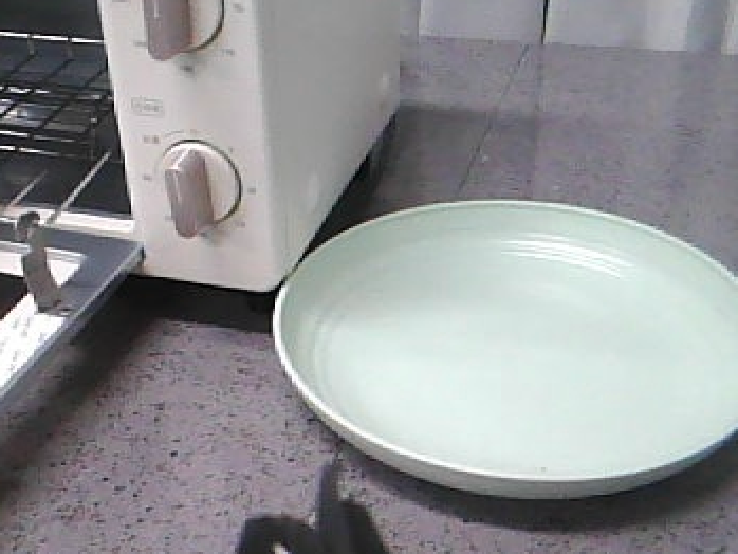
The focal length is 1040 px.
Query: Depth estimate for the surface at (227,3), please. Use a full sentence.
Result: From the lens, the surface at (227,3) is about 15.0 inches away.
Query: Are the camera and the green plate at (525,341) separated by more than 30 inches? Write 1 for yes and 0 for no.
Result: 0
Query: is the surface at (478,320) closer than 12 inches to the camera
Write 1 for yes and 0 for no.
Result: 0
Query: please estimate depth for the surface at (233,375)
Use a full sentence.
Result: Seen from the camera, the surface at (233,375) lies at a depth of 17.3 inches.
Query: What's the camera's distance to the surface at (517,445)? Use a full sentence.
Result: The range from the camera to the surface at (517,445) is 15.6 inches.
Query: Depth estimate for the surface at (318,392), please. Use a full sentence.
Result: Measured from the camera, the surface at (318,392) is 16.3 inches away.
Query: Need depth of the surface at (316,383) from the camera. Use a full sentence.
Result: From the lens, the surface at (316,383) is about 16.5 inches away.
